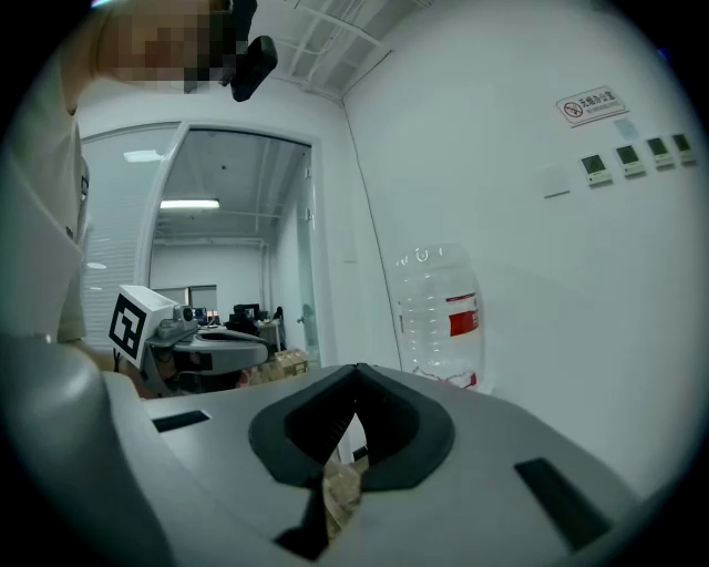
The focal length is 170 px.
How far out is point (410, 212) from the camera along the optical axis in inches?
28.77

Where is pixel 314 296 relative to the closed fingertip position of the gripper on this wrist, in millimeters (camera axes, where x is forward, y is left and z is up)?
(833, 227, -23)

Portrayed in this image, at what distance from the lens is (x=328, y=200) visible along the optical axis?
1.027 meters

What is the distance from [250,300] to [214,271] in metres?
1.186

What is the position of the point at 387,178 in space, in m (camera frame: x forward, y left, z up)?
(0.831, -0.177, 0.576)

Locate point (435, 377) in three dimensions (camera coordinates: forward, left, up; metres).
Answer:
(0.442, -0.245, -0.286)

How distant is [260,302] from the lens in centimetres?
394.8

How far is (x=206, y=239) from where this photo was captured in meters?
3.255

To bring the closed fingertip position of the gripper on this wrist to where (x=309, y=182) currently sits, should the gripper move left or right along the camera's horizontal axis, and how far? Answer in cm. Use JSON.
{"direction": "left", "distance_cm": 30.5}

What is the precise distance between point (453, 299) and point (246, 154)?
11.369 feet

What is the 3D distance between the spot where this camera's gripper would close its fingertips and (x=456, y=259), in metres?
0.434

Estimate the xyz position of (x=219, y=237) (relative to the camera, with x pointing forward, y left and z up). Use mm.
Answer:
(3418, 3344, 1127)

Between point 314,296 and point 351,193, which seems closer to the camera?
point 314,296

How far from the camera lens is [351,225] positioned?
3.584ft

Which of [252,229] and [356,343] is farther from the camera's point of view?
[252,229]

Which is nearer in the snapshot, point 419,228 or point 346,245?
point 419,228

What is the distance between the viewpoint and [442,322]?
0.396 metres

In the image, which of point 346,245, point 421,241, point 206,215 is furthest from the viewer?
point 206,215

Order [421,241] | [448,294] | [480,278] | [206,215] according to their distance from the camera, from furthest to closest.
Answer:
1. [206,215]
2. [421,241]
3. [480,278]
4. [448,294]

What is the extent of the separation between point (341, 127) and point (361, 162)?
0.588 m

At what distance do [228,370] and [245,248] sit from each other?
15.491 ft

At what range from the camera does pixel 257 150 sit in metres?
2.082

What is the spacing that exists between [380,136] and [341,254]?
78.9 cm

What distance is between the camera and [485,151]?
0.415m

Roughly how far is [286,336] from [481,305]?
376.7 cm

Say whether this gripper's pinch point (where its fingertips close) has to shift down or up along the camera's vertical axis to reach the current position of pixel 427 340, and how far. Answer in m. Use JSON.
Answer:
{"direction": "down", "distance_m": 0.110}

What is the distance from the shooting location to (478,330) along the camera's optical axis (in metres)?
0.412
